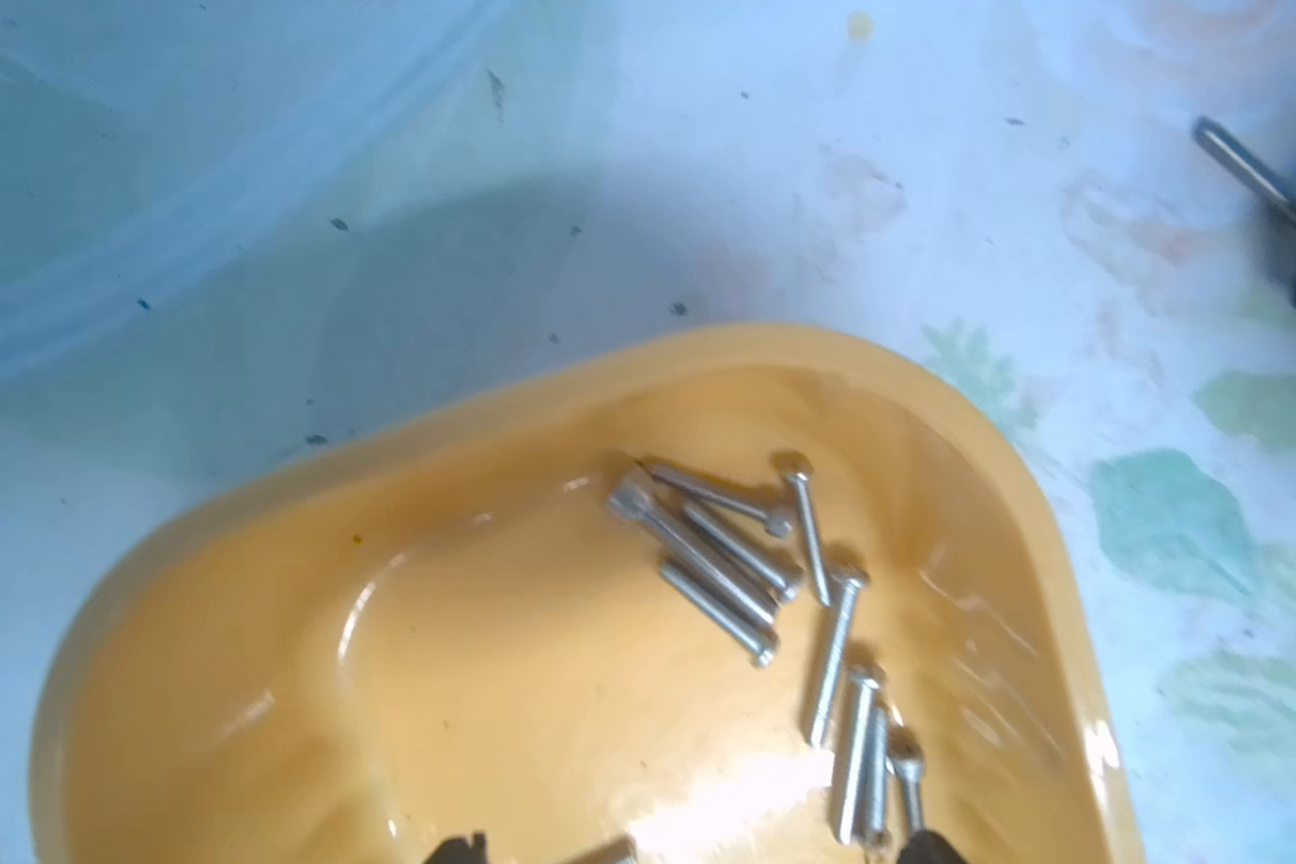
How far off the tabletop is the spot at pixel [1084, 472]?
0.0 cm
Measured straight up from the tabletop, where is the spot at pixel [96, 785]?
5.9 cm
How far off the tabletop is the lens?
15.7 cm
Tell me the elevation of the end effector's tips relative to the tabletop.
6.8 cm
